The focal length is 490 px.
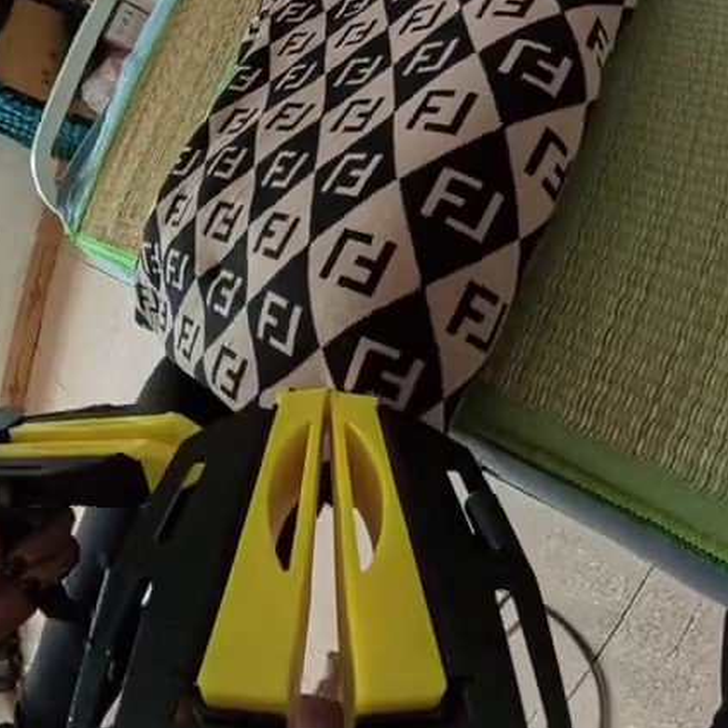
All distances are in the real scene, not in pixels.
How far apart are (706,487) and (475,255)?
14.6 centimetres

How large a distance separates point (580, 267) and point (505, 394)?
78 mm

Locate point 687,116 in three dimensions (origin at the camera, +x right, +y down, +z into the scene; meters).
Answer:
(0.178, -0.139, 0.219)

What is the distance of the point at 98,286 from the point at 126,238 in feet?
6.17

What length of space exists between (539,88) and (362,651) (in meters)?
0.23

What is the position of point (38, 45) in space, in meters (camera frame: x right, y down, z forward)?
(-1.435, -1.506, 1.661)

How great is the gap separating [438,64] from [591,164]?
3.96 inches

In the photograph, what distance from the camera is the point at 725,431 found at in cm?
18.5

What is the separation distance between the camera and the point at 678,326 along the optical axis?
20.8 centimetres

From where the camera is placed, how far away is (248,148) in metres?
0.29

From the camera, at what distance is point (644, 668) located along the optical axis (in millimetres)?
633

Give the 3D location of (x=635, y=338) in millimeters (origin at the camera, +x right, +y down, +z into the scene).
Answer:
(132, -15, 218)

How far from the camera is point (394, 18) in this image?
267 mm

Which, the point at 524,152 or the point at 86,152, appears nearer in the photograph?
the point at 524,152

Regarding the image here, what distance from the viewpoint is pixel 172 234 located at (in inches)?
12.15

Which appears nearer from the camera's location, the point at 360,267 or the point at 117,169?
the point at 360,267

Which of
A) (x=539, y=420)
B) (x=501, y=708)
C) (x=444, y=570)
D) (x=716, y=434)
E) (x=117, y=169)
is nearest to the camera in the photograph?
(x=501, y=708)

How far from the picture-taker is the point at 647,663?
2.073 feet

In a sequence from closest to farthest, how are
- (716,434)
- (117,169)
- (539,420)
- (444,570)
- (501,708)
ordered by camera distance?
(501,708) < (444,570) < (716,434) < (539,420) < (117,169)

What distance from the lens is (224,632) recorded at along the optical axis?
62 millimetres

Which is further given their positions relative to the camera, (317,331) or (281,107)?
(281,107)

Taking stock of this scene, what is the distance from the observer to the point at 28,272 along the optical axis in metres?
2.53

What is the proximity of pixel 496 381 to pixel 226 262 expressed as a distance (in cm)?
16.4
